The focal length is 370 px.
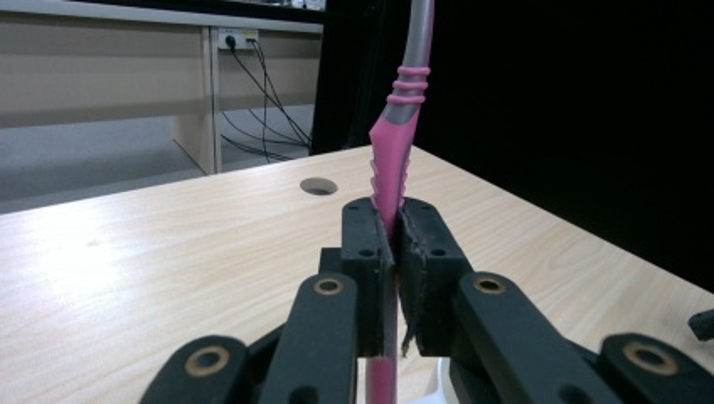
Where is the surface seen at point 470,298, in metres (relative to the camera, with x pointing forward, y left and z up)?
(0.067, -0.021, -0.018)

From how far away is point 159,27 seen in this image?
1277 mm

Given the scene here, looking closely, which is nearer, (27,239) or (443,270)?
(443,270)

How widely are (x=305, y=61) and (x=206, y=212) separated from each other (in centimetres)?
147.3

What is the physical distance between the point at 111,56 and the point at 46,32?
172mm

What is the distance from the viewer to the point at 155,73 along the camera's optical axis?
4.397 ft

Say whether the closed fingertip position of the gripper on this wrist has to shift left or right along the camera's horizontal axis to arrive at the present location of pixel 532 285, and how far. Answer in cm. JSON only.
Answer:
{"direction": "right", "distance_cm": 17.0}

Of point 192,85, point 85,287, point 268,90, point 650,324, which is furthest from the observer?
point 268,90

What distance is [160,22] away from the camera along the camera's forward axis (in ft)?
4.124

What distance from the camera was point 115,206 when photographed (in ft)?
1.242

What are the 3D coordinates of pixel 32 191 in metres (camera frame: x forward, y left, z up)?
(1.443, 1.288, 0.041)

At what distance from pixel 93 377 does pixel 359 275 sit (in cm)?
23.6

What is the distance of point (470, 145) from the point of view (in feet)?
2.950

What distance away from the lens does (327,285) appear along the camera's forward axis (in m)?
0.072

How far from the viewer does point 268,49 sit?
61.66 inches

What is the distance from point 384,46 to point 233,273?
1.148 meters

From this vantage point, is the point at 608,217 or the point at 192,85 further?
the point at 192,85

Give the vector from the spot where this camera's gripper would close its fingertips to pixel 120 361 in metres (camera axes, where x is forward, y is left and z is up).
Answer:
(0.121, 0.163, -0.097)

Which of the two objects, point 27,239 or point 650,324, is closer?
point 27,239

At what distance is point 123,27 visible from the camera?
1.217 m

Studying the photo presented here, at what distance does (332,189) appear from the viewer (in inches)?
19.18

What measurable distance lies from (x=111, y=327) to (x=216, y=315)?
69 mm

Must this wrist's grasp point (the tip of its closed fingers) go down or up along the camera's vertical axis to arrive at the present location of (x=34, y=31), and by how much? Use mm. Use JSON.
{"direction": "up", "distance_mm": 522}

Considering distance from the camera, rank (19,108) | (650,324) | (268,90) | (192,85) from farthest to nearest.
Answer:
(268,90), (192,85), (19,108), (650,324)

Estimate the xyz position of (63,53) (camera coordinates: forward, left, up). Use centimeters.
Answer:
(115.6, 93.4, 47.5)

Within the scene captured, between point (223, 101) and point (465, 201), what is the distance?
1.338m

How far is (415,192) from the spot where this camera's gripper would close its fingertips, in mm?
401
